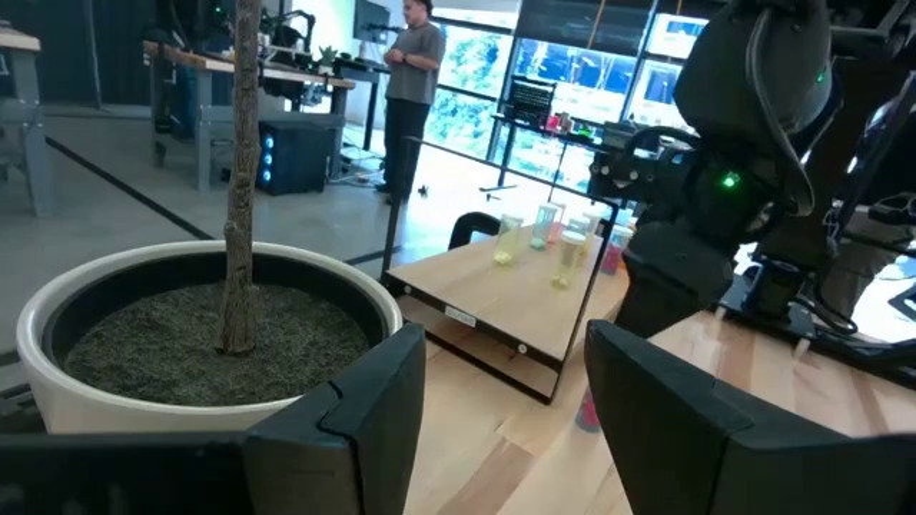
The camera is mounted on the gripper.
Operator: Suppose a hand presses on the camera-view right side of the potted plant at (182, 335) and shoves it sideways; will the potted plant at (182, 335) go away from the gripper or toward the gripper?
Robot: away from the gripper
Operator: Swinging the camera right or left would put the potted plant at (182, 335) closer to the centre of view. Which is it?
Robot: left
